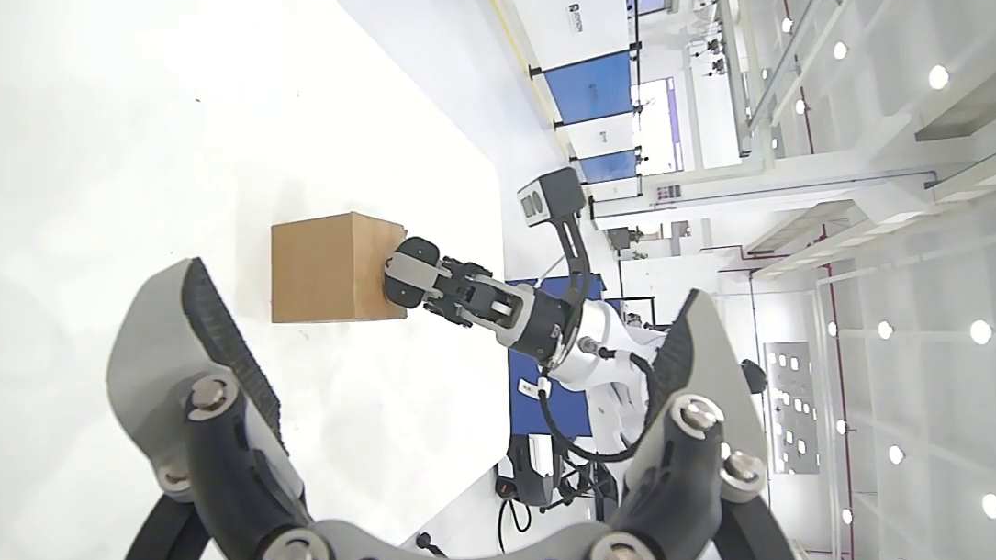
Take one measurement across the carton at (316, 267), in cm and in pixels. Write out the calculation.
Physical span ≈ 9.0 cm
Opposite edges: (271, 268), (383, 267)
Span in pixels = √((383 - 271)² + (268 - 267)²) = 112 px
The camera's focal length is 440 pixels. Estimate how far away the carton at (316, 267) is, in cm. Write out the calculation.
Depth = focal length · physical span / span in pixels = 440 · 9.0 / 112 = 35.4 cm
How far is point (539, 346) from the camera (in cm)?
34.7
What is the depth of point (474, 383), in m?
0.75
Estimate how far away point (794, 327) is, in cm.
582.3
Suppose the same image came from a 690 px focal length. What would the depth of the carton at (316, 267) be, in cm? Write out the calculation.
Depth = focal length · physical span / span in pixels = 690 · 9.0 / 112 = 55.4 cm
